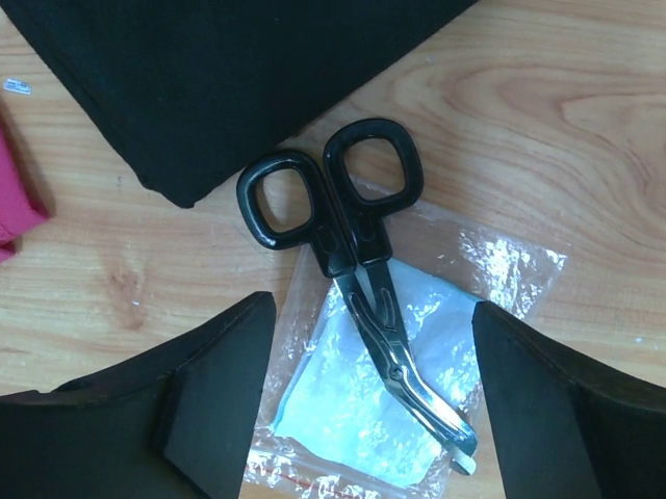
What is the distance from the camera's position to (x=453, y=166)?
15.2 centimetres

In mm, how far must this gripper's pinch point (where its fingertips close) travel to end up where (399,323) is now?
21

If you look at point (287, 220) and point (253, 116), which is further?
point (287, 220)

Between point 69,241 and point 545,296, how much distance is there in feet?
0.592

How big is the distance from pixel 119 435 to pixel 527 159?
0.139 meters

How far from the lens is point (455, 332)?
0.166 meters

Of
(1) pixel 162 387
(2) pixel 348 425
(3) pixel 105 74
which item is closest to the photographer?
(1) pixel 162 387

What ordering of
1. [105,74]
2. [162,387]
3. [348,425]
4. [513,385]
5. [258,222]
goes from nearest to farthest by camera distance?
[162,387], [513,385], [105,74], [258,222], [348,425]

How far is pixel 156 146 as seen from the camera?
14.4 centimetres

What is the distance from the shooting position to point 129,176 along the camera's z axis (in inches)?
6.57

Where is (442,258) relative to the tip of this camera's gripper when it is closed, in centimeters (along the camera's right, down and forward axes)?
(2.7, -1.7, 1.3)

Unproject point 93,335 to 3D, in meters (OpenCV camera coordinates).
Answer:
(-0.096, 0.035, 0.189)

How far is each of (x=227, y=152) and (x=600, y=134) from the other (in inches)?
4.84

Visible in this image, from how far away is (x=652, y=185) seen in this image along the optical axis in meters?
0.145

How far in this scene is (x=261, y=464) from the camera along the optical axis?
19.8cm

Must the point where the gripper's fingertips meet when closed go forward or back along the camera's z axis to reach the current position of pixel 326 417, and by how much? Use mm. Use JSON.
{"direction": "forward", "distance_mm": 34}

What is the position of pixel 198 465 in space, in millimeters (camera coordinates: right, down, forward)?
(-26, 43, 90)

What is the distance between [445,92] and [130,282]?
136mm

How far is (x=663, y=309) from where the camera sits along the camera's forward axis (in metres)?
0.157

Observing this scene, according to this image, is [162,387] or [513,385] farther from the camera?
[513,385]

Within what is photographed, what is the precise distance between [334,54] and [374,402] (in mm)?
127

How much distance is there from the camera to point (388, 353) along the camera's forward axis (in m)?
0.167

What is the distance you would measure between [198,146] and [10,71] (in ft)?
0.244

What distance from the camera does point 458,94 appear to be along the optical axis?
5.70 inches

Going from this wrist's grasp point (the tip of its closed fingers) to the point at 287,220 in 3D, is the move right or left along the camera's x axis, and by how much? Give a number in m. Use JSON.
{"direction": "left", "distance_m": 0.029}

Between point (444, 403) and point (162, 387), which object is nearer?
point (162, 387)

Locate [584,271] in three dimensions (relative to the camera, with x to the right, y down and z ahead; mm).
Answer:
(92, 8, 156)
